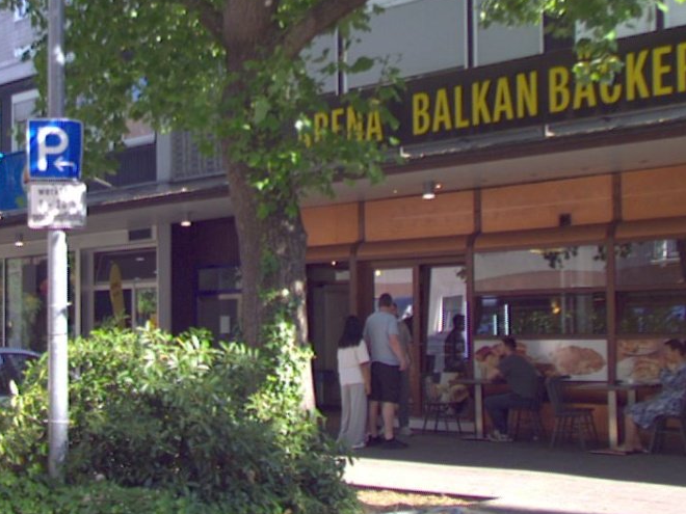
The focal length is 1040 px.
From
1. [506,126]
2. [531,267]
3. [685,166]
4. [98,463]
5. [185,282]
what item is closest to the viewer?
[98,463]

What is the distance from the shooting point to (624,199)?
1399 cm

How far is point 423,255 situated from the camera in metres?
15.2

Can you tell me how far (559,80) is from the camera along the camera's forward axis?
12203 mm

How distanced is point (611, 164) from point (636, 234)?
892mm

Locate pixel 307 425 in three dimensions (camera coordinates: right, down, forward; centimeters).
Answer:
(-32, 138, 875)

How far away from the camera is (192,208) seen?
52.4 feet

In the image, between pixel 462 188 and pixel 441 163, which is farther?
pixel 462 188

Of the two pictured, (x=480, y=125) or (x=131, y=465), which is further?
(x=480, y=125)

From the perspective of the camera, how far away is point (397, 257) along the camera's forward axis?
15.5 metres

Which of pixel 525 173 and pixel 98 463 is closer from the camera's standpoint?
pixel 98 463

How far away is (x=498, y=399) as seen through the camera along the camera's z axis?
13.8m

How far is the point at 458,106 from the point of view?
42.5ft

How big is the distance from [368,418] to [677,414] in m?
3.53

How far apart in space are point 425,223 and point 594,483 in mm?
5642

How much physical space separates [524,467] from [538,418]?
8.60 feet

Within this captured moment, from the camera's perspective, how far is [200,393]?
23.4 ft

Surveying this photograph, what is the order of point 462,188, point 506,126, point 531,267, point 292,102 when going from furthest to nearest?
1. point 531,267
2. point 462,188
3. point 506,126
4. point 292,102

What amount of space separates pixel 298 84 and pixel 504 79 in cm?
459

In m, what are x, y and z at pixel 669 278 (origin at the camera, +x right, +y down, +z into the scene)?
(4.54, 0.33, 15.83)

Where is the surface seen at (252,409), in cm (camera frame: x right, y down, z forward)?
(-70, 113, 781)

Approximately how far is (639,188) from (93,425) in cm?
907

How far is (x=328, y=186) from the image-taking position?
9.16 meters
